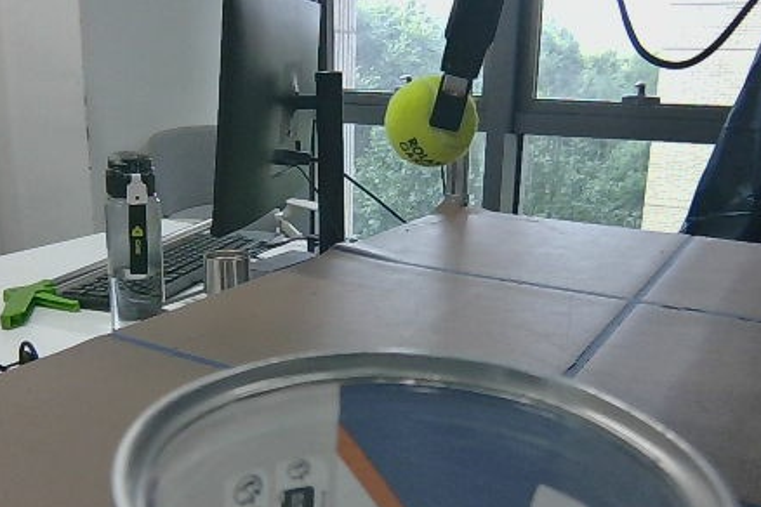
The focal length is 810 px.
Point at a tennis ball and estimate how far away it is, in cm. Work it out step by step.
Location: (423, 144)
Edge pixels: (394, 97), (467, 150)
Size in the image = sqrt((467 - 394)^2 + (150 - 97)^2) = 90 px
Physical size: about 6.2 cm
Distance = focal length * physical size / size in the image = 810 * 6.2 / 90 = 55.8 cm
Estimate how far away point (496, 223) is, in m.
1.283
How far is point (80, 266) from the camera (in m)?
1.382
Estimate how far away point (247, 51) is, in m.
1.018
